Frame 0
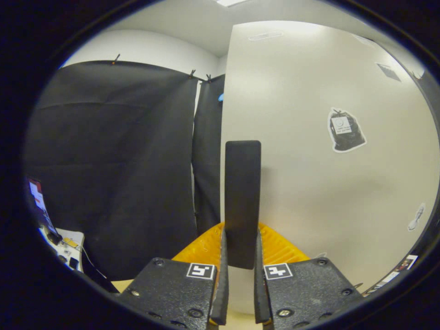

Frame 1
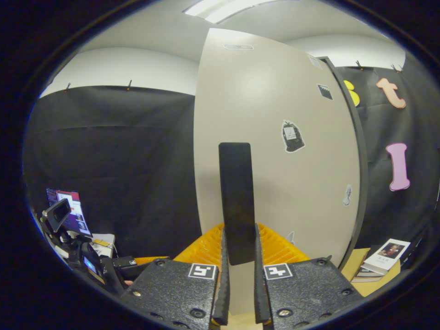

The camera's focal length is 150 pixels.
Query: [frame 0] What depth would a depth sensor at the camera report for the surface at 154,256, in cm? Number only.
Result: 44.0
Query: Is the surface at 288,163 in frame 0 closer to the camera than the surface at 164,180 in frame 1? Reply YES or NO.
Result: YES
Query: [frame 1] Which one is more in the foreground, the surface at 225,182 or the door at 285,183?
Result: surface at 225,182
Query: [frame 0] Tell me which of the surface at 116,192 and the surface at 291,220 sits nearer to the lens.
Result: surface at 291,220
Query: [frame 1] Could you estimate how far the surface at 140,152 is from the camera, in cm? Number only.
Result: 45.9
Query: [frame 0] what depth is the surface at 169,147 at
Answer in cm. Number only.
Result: 53.3
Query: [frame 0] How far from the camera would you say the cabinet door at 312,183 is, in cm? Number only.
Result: 13.1
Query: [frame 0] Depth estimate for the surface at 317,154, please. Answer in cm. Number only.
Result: 12.8
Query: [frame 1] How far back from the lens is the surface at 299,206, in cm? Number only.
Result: 14.7
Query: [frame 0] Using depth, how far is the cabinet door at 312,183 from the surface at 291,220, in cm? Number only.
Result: 5.4
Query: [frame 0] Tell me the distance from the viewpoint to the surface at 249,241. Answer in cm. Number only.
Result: 11.4
